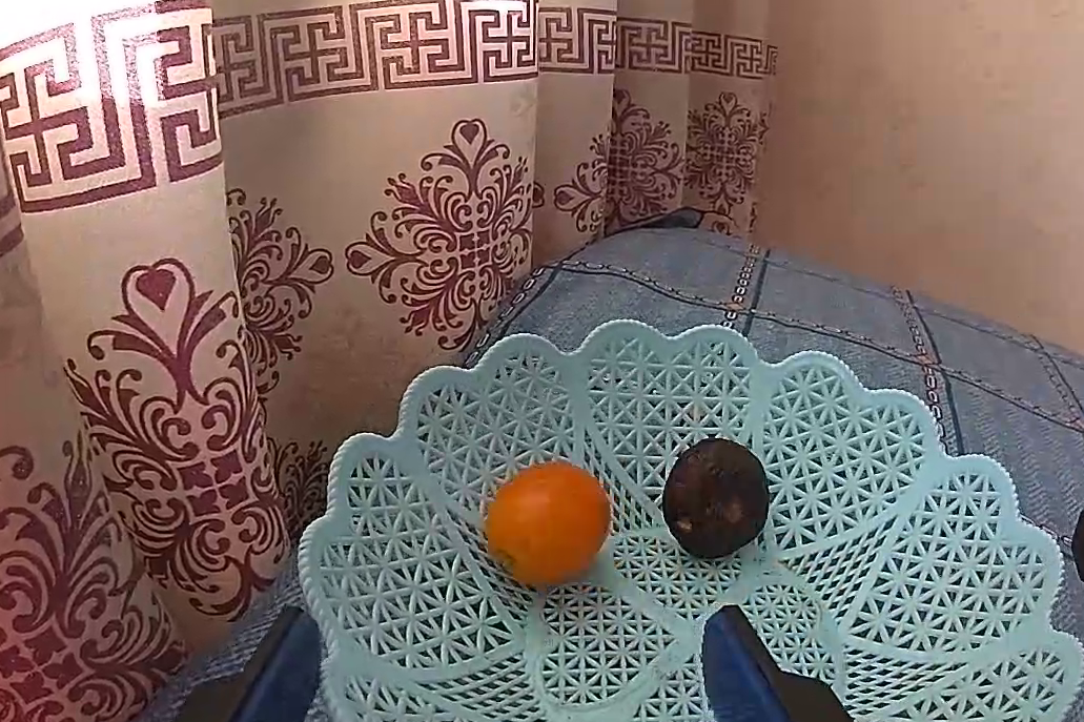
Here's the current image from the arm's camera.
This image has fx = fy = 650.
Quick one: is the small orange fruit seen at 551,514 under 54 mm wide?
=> Yep.
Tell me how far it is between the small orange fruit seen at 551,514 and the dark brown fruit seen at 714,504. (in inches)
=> approx 2.4 in
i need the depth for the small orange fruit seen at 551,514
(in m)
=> The small orange fruit seen at 551,514 sits about 0.194 m away.
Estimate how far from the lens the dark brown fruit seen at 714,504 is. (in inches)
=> It's roughly 8.3 in from the lens.
